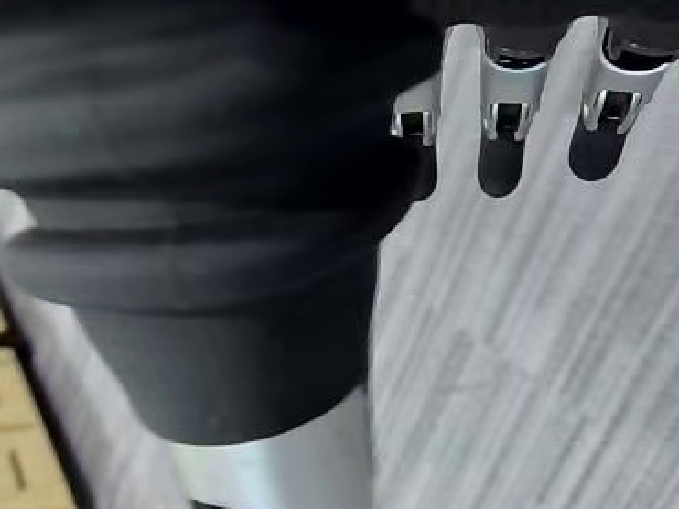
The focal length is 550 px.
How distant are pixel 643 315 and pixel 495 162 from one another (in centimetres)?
51.8

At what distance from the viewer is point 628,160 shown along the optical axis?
0.647 metres

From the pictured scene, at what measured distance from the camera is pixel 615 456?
0.586m

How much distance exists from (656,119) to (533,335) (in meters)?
0.301

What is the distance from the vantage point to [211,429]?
2.97 inches

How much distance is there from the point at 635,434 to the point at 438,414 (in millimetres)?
300

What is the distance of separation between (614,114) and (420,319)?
2.452 feet

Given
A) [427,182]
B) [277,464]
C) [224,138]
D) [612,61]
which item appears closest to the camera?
[224,138]

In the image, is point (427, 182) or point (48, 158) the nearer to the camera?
point (48, 158)

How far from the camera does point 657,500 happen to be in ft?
1.775

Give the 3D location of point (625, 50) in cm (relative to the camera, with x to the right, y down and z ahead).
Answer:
(5.7, -4.1, 10.9)

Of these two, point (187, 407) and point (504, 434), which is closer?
point (187, 407)

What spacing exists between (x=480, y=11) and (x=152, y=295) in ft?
0.175

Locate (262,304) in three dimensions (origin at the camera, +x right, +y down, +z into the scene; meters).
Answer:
(-0.009, 0.006, 0.065)

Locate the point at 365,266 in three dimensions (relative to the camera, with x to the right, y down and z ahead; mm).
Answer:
(3, 2, 73)

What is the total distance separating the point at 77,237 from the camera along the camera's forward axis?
6.6 cm

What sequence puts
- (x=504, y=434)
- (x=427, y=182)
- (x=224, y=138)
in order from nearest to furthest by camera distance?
(x=224, y=138), (x=427, y=182), (x=504, y=434)

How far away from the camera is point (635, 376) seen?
0.588m

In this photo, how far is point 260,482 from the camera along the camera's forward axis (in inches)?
3.10

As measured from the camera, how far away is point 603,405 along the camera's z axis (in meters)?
0.610

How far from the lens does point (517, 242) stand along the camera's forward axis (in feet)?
2.474
